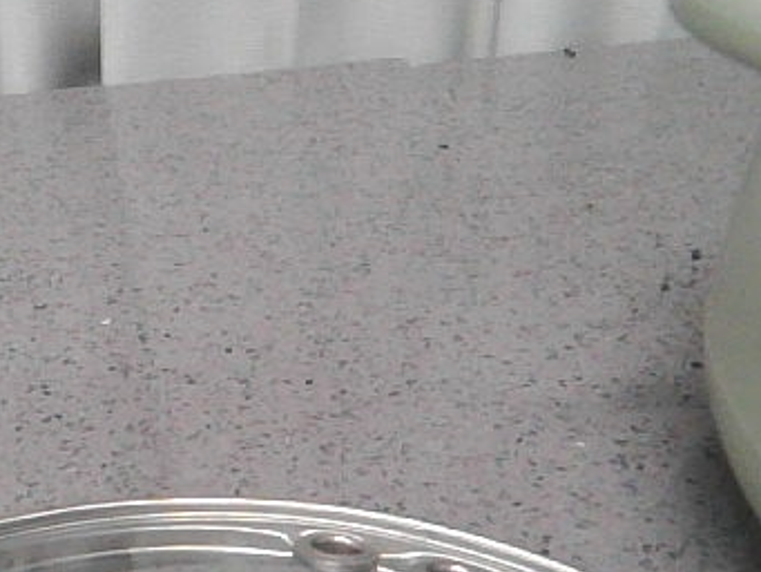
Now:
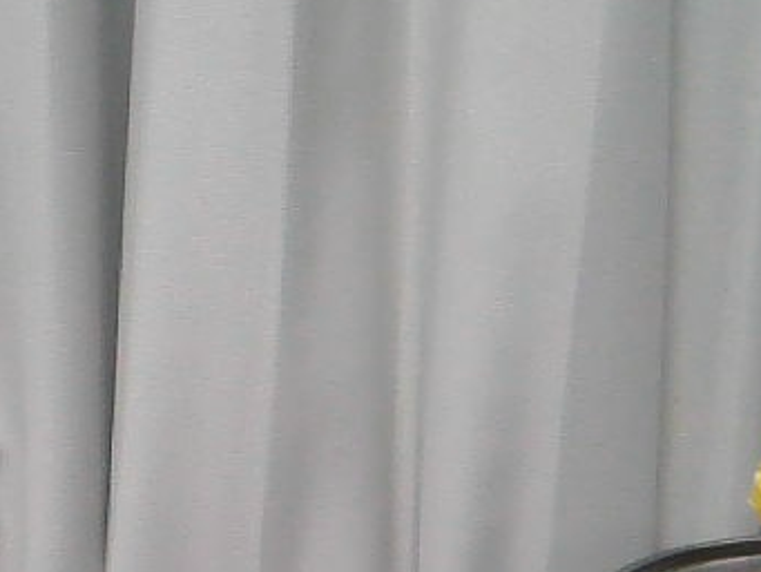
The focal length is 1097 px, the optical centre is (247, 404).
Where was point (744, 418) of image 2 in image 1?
out of view
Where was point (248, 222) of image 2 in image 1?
out of view
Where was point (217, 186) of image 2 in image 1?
out of view
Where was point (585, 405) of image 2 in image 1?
out of view
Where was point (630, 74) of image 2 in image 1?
out of view
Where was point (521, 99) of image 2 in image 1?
out of view
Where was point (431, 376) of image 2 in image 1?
out of view
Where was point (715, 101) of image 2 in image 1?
out of view
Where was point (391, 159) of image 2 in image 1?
out of view
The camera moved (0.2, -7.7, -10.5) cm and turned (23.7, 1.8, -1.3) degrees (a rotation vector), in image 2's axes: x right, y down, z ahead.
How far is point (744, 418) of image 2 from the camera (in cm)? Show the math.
Match in image 1: out of view, so can't triangulate
Depth by eye ≈ 65.6 cm
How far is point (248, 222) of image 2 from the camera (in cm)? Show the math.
Match in image 1: out of view, so can't triangulate
Depth by eye ≈ 55.5 cm
